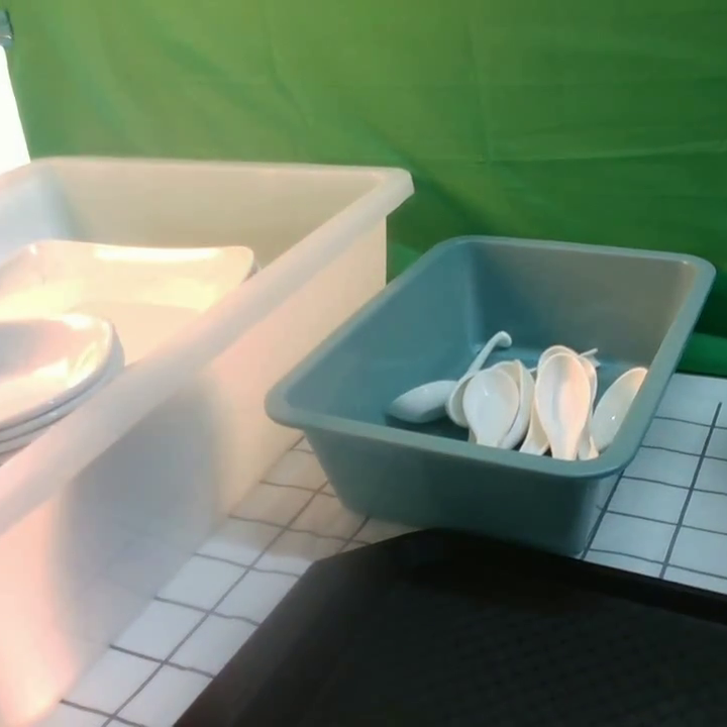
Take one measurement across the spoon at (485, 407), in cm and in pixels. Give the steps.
Actual size ≈ 4.0 cm
Edges: (463, 407), (519, 407)
Size in the image = 519 - 463 = 56 px
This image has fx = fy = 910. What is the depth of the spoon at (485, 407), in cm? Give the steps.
Distance = focal length × actual size / size in the image = 910 × 4.0 / 56 = 65.0 cm
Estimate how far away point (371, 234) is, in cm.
72.1
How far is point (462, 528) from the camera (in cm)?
55.9
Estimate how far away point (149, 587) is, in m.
0.531
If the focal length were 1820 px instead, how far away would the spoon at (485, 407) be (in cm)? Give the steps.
Distance = focal length × actual size / size in the image = 1820 × 4.0 / 56 = 130.0 cm
